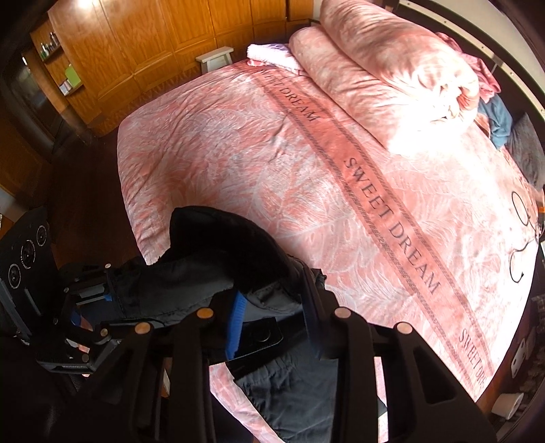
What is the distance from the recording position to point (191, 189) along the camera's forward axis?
0.506 metres

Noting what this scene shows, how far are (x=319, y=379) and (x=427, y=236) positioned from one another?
426 mm

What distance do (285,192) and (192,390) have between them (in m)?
0.469

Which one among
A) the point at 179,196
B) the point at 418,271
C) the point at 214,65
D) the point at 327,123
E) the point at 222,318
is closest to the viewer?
the point at 222,318

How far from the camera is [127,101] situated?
4.215ft

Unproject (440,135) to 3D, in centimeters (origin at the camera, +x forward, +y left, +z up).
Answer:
(52.7, -60.3, 31.8)

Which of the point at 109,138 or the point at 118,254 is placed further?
the point at 109,138

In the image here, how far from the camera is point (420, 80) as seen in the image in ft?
1.096

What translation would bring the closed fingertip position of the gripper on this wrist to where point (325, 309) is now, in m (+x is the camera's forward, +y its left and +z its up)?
(-0.043, -0.022, -0.002)

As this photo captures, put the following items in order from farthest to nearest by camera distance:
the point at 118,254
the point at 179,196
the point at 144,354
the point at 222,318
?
the point at 118,254 > the point at 179,196 > the point at 222,318 > the point at 144,354

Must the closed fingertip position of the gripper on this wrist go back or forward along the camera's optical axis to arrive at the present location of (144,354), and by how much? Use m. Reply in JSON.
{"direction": "back", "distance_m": 0.078}

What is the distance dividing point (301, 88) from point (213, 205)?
1.774ft

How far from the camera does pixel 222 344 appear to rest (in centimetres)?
6.7

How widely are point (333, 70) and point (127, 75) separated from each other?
1.685 metres

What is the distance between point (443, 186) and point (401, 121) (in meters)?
0.246

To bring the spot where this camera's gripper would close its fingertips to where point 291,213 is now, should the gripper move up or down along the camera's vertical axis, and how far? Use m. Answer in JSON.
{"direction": "up", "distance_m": 0.058}

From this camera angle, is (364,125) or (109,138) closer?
(364,125)

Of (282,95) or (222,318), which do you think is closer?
(222,318)

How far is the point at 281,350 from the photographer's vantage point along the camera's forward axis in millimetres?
317

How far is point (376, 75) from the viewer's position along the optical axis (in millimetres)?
435

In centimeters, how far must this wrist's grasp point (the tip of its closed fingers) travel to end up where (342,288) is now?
32.7

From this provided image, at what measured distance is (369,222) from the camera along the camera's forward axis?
1.499 feet

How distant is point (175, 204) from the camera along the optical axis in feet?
1.620

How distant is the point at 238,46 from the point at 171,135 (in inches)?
60.55

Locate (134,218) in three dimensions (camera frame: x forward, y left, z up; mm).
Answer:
(480, 383, 12)

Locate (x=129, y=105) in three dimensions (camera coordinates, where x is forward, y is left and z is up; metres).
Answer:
(1.326, 1.314, 1.068)

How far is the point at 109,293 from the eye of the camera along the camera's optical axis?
132mm
